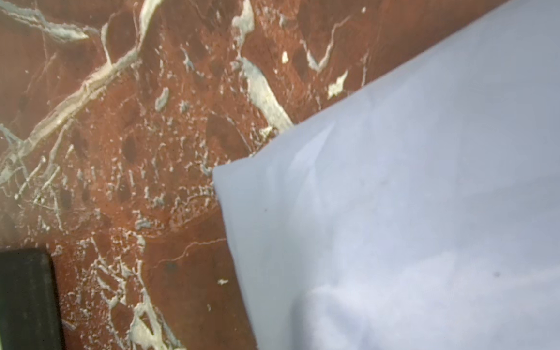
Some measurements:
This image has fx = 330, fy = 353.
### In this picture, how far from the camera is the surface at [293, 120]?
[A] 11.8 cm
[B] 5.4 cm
A

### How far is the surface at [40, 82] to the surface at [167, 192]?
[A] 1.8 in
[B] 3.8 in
B

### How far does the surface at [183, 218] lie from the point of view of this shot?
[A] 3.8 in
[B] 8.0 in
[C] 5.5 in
C

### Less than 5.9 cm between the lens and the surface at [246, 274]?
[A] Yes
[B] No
B

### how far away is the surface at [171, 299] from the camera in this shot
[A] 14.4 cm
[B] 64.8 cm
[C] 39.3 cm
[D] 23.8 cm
A

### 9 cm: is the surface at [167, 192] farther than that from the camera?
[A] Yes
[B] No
A

